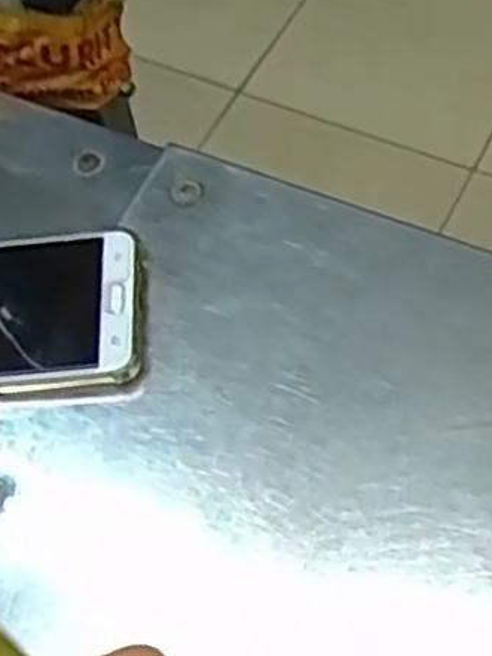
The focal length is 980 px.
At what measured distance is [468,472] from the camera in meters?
0.39

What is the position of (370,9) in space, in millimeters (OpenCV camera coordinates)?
(206, -517, 1655)

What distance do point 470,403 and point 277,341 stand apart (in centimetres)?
8.8

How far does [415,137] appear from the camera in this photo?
4.907 ft

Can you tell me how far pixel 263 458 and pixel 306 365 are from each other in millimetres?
46

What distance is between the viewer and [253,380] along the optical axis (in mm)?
418

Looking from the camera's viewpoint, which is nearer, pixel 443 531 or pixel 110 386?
pixel 443 531

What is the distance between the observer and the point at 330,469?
1.293 feet

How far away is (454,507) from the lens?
14.93 inches

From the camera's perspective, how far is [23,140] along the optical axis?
515 mm

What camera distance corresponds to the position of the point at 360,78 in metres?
1.57

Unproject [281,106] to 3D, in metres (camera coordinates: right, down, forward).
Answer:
(0.056, -0.335, 1.540)

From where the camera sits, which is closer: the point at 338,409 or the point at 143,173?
the point at 338,409

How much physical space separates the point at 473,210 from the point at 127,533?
1.15m

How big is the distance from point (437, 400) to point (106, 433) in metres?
0.14

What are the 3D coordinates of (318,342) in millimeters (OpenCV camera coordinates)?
(32, 7, 425)

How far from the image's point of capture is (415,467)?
0.39 meters

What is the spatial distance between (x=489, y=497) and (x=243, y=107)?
1.25 metres

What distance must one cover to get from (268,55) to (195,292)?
1.20 meters

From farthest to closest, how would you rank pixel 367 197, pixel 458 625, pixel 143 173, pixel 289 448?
pixel 367 197 > pixel 143 173 > pixel 289 448 > pixel 458 625

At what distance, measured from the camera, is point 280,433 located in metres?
0.41

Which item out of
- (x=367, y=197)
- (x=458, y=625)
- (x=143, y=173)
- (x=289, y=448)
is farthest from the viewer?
(x=367, y=197)

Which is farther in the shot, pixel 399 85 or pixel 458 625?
pixel 399 85
